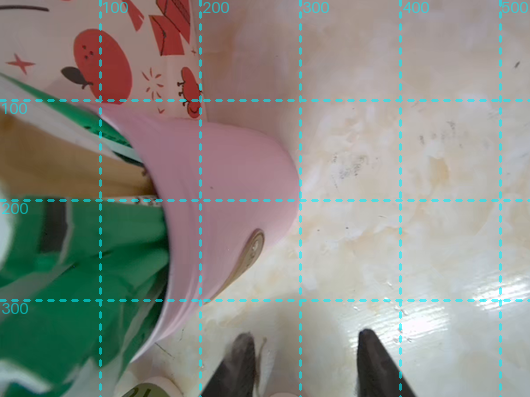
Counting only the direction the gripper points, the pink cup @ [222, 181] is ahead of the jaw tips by 6.6 cm.
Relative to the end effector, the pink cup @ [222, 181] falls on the left.
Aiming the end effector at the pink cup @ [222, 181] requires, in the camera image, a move up.
